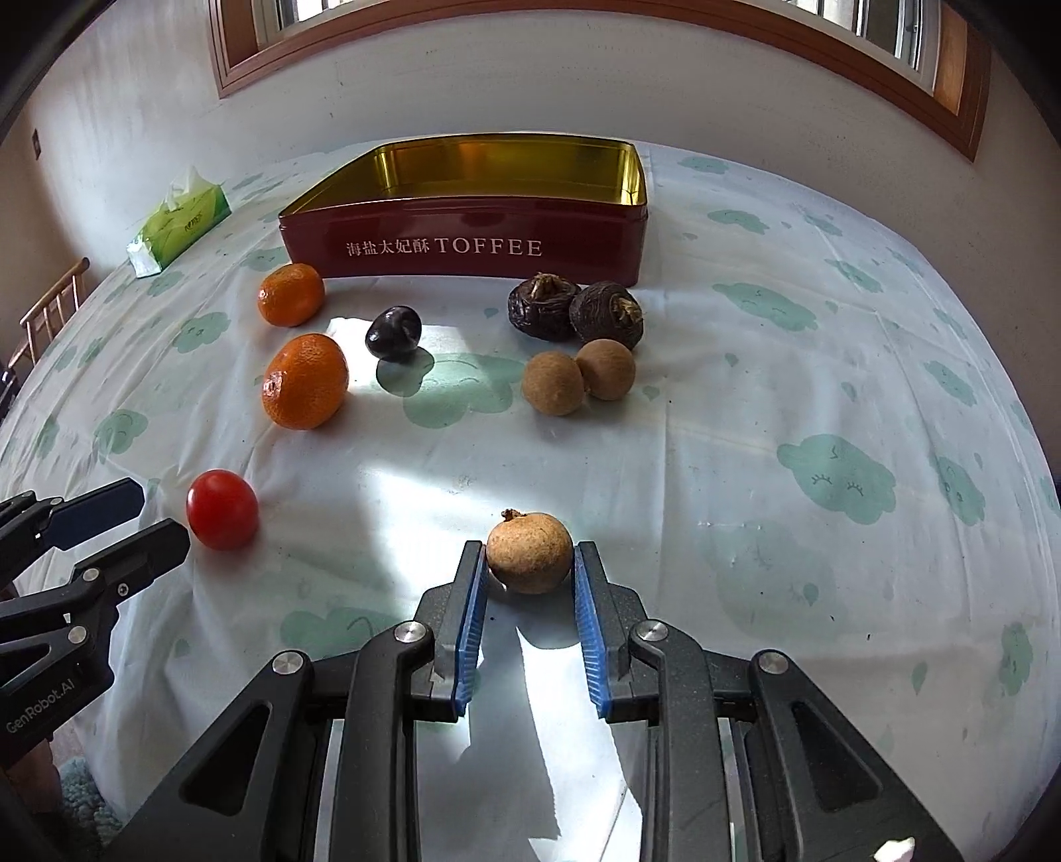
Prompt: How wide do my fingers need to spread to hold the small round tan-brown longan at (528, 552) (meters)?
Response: Roughly 0.025 meters.

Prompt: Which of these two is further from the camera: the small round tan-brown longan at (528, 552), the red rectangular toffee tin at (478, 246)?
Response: The red rectangular toffee tin is further away.

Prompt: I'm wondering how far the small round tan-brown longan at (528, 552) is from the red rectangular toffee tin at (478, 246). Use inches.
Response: I get 6.8 inches.

